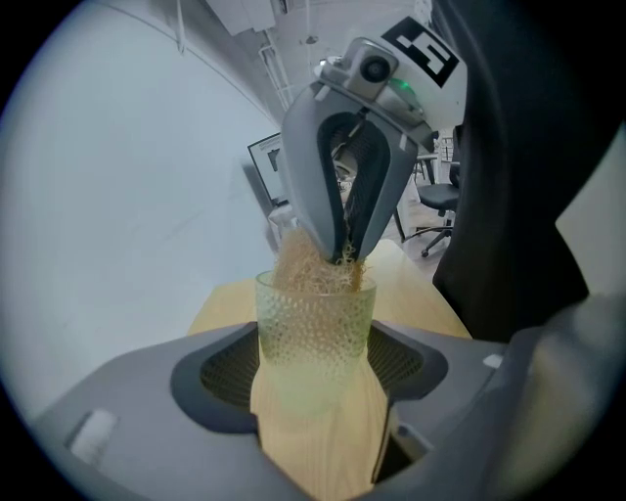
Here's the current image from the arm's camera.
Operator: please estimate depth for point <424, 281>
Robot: 0.246 meters.
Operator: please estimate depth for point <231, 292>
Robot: 0.435 meters.
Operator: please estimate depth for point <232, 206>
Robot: 0.714 meters.
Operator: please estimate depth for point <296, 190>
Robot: 0.075 meters.
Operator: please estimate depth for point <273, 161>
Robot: 0.868 meters.
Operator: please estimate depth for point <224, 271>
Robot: 0.562 meters.
